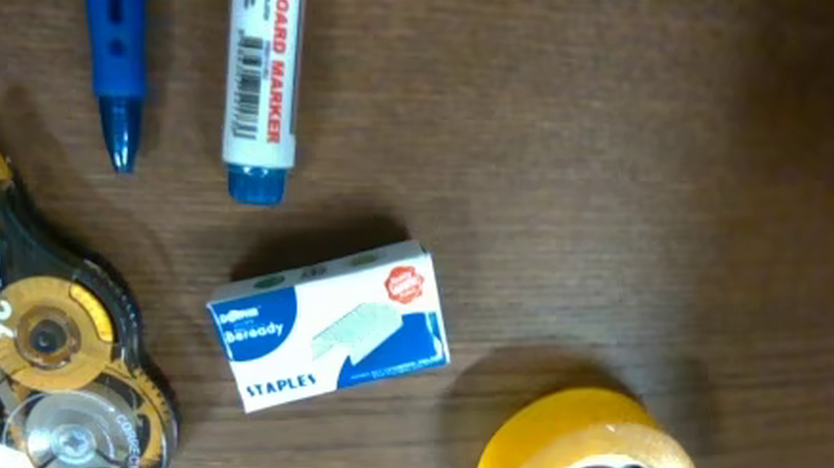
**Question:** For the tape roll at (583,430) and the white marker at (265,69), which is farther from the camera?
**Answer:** The tape roll.

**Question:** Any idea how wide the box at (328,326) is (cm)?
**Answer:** 3.0 cm.

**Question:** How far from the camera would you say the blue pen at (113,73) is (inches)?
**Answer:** 5.2 in.

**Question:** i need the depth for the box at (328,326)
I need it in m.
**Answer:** 0.145 m.

